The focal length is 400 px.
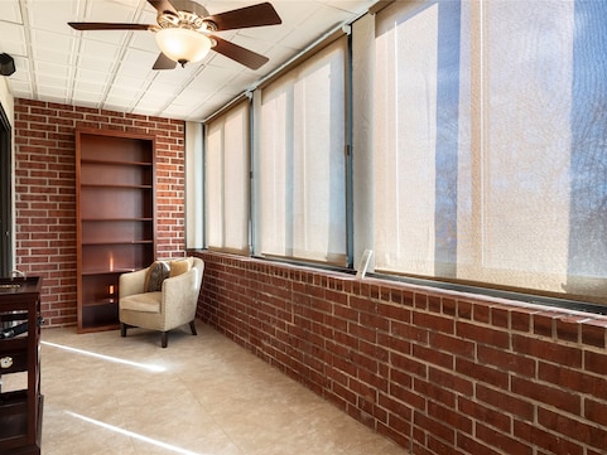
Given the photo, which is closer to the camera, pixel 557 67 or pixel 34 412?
pixel 557 67

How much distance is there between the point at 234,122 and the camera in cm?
483

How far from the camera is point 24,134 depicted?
4686 millimetres

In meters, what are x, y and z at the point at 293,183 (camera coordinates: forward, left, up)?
(3.63, 0.09, 0.40)

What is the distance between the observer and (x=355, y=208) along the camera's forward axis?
287 cm

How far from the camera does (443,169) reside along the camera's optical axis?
7.33 feet

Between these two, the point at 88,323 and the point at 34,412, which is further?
the point at 88,323

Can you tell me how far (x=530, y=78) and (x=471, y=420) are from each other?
1.60 metres

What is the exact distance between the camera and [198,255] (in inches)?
209

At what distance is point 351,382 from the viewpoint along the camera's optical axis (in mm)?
2660

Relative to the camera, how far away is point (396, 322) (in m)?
2.30

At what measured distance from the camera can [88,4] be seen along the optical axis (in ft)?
8.73

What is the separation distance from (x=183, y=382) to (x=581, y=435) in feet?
8.71

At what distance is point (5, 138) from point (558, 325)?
5255 mm

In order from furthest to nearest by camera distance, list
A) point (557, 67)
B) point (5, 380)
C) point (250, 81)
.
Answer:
point (250, 81), point (5, 380), point (557, 67)

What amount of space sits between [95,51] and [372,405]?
354 centimetres

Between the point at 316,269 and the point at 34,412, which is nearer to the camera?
the point at 34,412

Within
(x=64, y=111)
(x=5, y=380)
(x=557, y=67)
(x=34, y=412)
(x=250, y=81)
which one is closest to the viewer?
(x=557, y=67)

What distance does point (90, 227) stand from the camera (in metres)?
4.99

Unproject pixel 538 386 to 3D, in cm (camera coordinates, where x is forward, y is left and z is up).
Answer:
(163, -94, -64)

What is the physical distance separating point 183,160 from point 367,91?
360 cm

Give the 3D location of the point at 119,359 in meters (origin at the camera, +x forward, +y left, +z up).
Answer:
(3.75, 1.74, -1.25)

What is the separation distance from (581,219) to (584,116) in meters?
0.42
